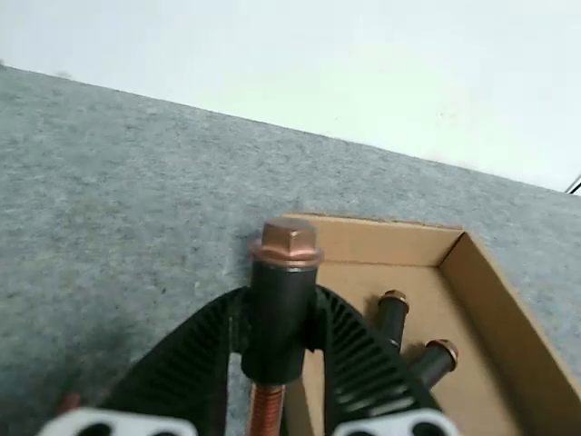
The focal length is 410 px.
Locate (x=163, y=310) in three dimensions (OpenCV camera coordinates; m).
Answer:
(-0.079, 0.053, 0.236)

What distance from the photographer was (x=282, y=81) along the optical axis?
0.42 m

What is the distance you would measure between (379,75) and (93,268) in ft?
1.06

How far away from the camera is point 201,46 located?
1.322ft

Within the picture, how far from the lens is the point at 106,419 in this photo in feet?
0.23

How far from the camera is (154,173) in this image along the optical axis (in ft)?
1.09

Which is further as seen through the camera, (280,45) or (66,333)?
(280,45)

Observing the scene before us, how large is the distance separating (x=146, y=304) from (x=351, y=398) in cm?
18.3

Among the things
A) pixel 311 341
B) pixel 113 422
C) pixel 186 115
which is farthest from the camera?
pixel 186 115

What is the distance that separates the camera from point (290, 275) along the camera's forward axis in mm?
112

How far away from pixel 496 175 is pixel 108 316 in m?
0.45

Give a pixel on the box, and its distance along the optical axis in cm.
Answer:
(382,237), 29.6 cm

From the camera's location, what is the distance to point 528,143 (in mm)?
472

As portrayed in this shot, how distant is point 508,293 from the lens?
263 mm

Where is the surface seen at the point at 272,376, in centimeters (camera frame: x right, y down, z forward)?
(-0.8, 4.6, 11.9)

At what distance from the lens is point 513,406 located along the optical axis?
9.56 inches

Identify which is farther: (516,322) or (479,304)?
(479,304)

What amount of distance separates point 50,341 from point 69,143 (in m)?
0.19
